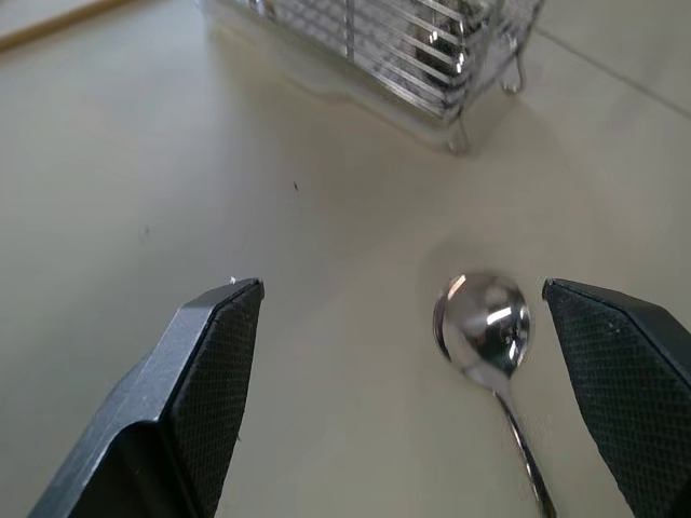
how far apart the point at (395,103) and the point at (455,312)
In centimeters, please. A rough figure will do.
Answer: 12 cm
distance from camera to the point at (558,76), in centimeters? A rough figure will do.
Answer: 27 cm
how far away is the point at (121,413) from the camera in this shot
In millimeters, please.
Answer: 57 mm
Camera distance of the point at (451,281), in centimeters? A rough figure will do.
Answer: 20 cm
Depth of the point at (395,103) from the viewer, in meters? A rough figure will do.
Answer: 0.24 m
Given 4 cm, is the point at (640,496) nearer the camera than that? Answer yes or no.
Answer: no
